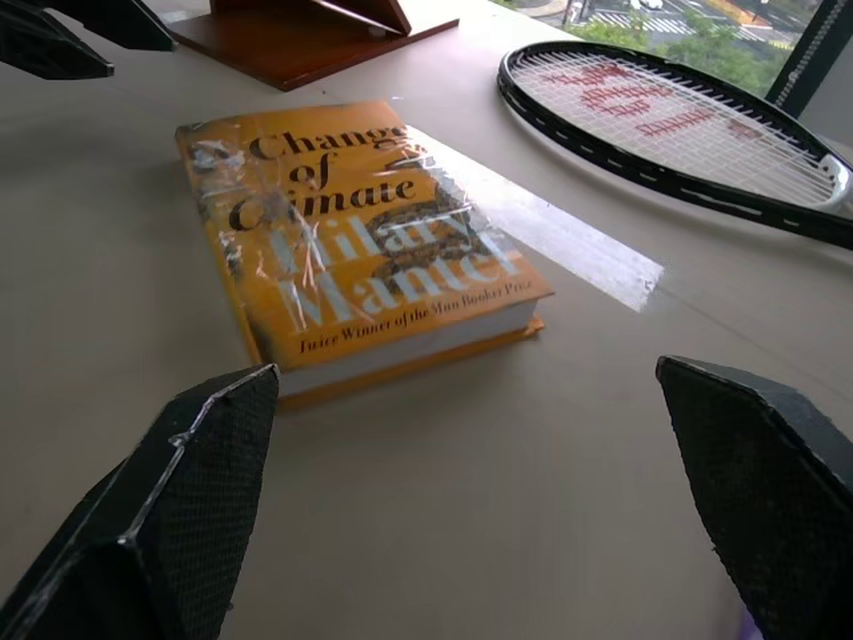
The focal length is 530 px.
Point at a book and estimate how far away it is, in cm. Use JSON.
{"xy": [368, 274], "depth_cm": 25.6}
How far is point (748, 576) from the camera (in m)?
0.074
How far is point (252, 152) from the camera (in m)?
0.317
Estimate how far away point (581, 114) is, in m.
0.437
